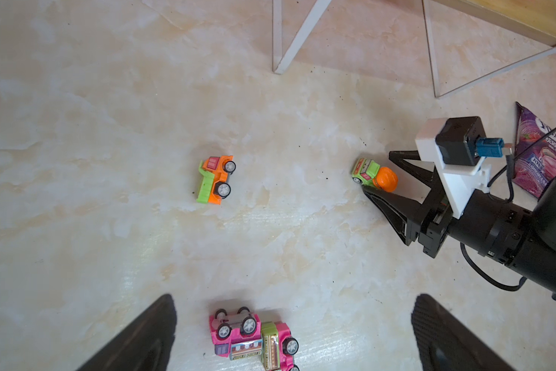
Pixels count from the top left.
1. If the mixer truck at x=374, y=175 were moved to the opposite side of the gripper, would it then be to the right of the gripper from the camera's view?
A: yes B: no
B: no
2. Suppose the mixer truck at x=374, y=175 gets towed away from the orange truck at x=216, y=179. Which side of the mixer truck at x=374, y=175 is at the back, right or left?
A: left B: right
A: left
